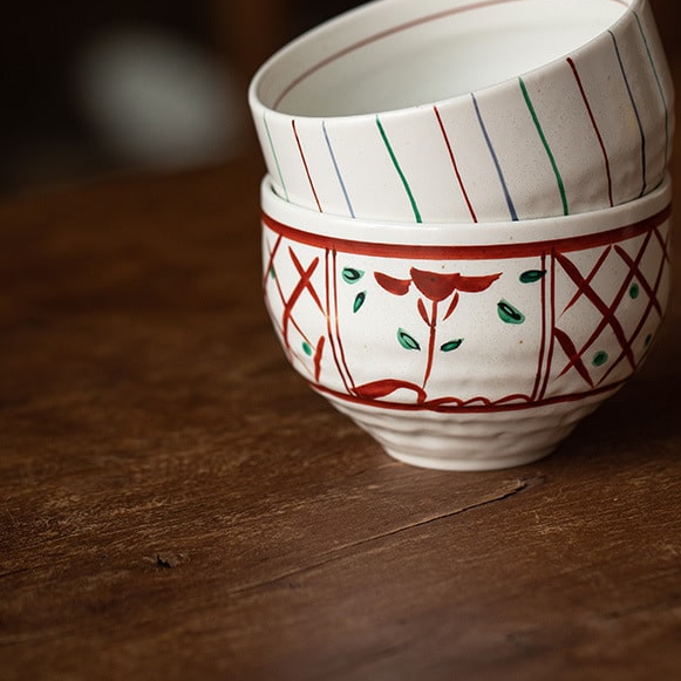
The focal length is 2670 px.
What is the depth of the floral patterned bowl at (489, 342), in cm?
73.6
